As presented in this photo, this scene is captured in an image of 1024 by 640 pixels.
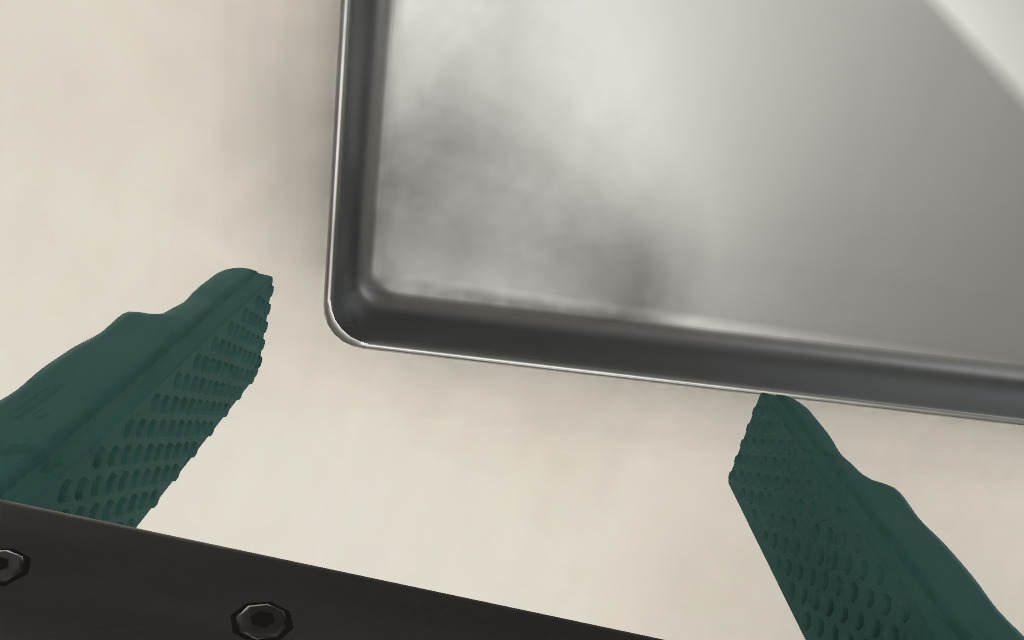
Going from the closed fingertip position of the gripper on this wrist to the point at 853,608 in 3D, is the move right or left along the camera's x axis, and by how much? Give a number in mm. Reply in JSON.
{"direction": "right", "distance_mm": 54}

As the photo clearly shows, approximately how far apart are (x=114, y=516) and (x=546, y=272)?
6.45 inches

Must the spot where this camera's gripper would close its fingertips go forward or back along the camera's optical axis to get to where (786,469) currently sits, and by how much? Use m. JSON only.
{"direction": "back", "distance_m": 0.022}

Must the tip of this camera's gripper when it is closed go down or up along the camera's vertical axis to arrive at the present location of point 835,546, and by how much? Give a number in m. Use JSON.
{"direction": "down", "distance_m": 0.024}

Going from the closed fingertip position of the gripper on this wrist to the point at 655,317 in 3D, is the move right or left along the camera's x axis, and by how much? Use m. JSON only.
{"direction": "right", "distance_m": 0.046}

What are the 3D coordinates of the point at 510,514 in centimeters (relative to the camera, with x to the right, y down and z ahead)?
(-0.1, 6.9, 29.1)

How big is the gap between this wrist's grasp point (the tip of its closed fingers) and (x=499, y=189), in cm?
8.5

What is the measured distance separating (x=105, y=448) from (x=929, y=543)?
0.405ft

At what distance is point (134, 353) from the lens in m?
0.125

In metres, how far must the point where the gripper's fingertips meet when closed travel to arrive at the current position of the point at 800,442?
0.063

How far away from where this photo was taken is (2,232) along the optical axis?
10.22 inches

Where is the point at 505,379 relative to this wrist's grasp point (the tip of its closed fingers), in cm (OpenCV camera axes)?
(-0.2, 0.6, 9.0)

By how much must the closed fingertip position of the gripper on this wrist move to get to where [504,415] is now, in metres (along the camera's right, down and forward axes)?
(-0.002, 0.018, 0.094)

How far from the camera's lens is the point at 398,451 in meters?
0.283

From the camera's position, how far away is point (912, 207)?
252 mm

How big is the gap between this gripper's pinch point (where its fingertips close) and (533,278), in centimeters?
7.9

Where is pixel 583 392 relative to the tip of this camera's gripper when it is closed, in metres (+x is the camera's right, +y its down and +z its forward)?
(0.025, 0.010, 0.091)

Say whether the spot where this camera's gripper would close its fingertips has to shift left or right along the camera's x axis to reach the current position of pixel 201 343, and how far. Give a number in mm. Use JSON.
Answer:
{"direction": "left", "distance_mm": 51}

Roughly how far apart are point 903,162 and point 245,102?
19.9 cm

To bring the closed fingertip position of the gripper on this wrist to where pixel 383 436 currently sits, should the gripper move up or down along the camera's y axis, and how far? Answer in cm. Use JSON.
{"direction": "down", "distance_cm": 2.6}
